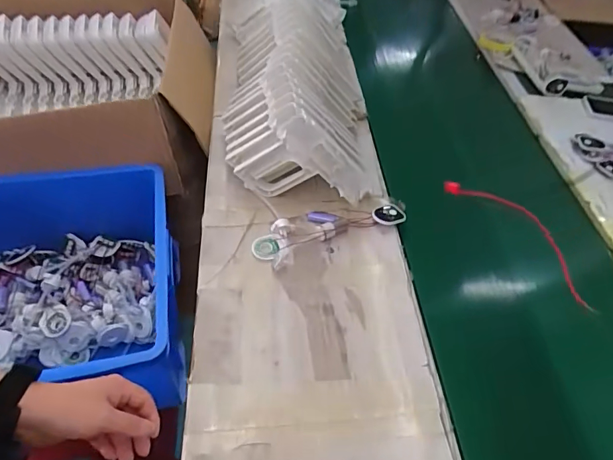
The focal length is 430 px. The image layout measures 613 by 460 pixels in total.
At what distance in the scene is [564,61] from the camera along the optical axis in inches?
48.54

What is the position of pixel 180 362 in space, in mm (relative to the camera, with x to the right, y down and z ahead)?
(-240, 252, 824)

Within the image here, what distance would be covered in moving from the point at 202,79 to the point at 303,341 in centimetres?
77.9

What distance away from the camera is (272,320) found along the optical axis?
632 mm

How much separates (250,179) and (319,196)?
0.131 metres

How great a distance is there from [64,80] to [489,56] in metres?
1.152

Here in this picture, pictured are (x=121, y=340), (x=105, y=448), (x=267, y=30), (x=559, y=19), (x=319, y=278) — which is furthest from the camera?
(x=559, y=19)

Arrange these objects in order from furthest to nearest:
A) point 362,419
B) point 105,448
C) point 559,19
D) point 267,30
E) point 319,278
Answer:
1. point 559,19
2. point 267,30
3. point 319,278
4. point 362,419
5. point 105,448

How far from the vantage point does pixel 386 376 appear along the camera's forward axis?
2.014 feet

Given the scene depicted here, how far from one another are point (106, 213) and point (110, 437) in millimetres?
523

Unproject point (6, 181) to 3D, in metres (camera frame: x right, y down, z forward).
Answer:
(-0.549, -0.089, 0.803)

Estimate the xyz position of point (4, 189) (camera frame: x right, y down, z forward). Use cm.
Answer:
(-55.9, -7.6, 81.6)

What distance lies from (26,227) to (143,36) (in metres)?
0.494

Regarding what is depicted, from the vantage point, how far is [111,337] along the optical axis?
78.3 centimetres

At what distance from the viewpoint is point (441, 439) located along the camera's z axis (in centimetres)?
54.8

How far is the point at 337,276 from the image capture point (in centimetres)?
71.4

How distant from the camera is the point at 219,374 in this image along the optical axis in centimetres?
58.6

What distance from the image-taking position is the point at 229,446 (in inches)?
21.04

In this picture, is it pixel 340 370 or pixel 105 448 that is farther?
pixel 340 370

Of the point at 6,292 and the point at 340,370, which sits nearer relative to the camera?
the point at 340,370

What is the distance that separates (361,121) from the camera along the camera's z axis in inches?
38.36

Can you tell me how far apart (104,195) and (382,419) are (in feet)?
2.102

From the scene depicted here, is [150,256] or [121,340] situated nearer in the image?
[121,340]
